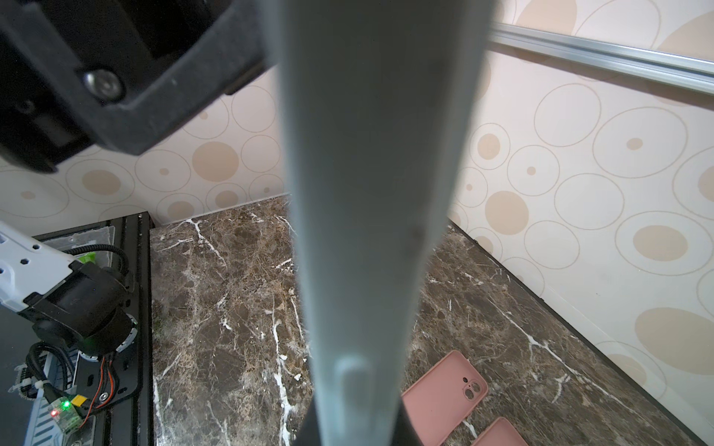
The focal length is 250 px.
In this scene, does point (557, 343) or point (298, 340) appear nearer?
point (298, 340)

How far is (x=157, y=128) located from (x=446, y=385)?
486 millimetres

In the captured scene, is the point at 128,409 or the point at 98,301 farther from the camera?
the point at 128,409

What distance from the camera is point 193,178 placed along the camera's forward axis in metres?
0.628

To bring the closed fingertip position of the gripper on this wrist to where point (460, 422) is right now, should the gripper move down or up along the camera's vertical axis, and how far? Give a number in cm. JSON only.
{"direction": "down", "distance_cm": 23.8}

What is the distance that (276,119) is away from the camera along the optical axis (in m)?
0.655

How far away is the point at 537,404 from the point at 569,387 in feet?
0.261

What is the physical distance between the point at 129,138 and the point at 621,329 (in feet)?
2.421

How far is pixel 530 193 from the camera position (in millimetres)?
560

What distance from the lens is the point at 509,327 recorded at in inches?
19.81

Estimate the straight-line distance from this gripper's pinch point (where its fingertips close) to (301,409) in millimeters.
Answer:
357

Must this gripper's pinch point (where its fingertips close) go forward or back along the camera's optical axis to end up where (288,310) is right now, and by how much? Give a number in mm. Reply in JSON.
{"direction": "forward", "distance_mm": 381}

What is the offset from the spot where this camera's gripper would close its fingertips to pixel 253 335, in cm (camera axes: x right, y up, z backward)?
(-18.1, -13.8, -34.2)

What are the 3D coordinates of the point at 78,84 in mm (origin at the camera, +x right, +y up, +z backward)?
(-70, 32, -62)

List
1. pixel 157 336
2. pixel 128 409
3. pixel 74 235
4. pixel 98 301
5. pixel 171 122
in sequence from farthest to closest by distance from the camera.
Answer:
pixel 74 235
pixel 157 336
pixel 128 409
pixel 98 301
pixel 171 122

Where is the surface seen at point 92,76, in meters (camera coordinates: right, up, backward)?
(-0.066, 0.034, -0.062)

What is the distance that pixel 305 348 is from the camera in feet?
1.417

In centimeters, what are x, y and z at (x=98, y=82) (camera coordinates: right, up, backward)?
(-6.5, 3.3, -6.3)

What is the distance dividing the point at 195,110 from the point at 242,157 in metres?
0.667

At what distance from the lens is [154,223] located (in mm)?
640

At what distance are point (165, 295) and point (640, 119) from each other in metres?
0.860

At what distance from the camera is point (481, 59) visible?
0.034m

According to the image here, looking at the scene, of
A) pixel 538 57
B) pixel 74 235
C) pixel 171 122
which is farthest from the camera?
pixel 74 235

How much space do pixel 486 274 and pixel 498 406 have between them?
0.864ft

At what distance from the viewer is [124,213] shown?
0.589 m

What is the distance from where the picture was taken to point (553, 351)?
0.478 metres
